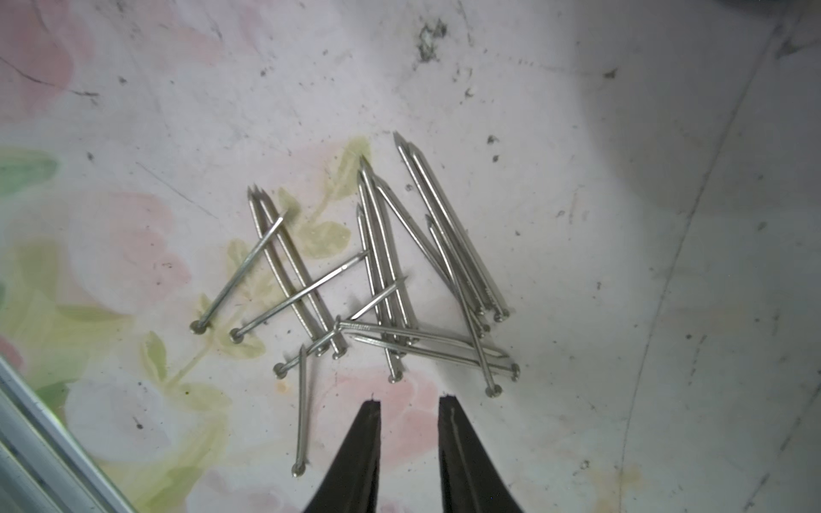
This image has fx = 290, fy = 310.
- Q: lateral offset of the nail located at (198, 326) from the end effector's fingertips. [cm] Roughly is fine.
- Left by 10cm
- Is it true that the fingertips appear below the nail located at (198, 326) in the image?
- Yes
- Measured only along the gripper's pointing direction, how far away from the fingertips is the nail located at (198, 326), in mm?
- 45mm
